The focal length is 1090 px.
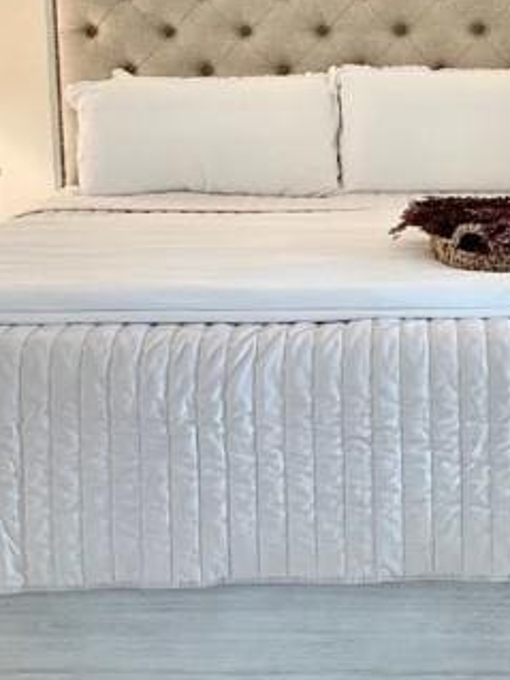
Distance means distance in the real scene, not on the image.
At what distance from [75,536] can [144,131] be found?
1.58 meters

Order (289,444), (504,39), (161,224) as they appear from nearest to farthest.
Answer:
(289,444) → (161,224) → (504,39)

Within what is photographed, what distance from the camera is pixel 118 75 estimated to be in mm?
3328

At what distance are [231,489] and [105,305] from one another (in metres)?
0.35

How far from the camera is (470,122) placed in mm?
2924

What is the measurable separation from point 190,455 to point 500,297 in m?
0.53

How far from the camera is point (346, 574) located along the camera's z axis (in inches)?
66.4

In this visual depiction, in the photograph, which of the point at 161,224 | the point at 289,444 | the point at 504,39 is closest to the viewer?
the point at 289,444

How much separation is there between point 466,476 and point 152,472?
0.47 m

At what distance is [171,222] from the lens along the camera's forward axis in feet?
8.42

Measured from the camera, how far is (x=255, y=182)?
300cm

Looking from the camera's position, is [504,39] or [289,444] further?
[504,39]

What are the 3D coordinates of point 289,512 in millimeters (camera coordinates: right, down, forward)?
(54, 255, 1683)

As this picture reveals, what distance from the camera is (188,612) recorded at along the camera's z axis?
1.78m

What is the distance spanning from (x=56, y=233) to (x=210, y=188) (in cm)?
70

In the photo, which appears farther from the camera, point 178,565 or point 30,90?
point 30,90

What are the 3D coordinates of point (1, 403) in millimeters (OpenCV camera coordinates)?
(-379, 91, 1726)

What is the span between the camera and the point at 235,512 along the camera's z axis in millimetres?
1695

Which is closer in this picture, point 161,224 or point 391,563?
point 391,563

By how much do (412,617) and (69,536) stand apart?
1.77 ft

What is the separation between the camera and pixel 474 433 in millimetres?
1631

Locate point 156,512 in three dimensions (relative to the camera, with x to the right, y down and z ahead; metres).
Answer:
(-0.14, 0.26, 1.71)

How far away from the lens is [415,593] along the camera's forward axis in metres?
1.72
